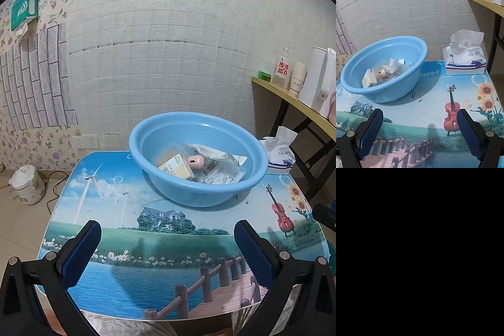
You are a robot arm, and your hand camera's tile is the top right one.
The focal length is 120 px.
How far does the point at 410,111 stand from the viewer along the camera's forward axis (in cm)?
27.3

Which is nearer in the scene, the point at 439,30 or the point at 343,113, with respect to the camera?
the point at 343,113

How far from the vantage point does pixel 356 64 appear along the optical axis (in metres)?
0.337

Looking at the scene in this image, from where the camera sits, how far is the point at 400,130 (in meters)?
0.242

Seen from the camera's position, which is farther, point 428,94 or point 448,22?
point 448,22

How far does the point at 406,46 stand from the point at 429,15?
404mm

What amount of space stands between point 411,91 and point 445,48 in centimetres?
16.1

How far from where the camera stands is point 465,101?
0.266m

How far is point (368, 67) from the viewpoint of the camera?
0.377 metres

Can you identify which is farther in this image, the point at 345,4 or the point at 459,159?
the point at 345,4

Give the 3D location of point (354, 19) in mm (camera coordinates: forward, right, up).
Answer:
(665, -485, 465)

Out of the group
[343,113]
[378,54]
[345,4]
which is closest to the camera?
[343,113]

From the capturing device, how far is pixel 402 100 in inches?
11.83

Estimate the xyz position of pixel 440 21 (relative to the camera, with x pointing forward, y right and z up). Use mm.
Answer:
(645, 127, 391)

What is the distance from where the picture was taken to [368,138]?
76 mm

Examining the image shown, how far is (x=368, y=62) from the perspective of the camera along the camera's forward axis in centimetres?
37.5

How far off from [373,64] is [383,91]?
0.641 ft

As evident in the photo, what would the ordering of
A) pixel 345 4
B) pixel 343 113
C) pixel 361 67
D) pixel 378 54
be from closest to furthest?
pixel 343 113
pixel 361 67
pixel 378 54
pixel 345 4

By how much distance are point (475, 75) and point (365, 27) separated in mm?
787

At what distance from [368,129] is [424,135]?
170mm

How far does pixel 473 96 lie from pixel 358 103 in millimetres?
325

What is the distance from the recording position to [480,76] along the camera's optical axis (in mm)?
313

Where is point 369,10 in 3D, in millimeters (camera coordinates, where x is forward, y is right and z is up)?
(615, -339, 490)
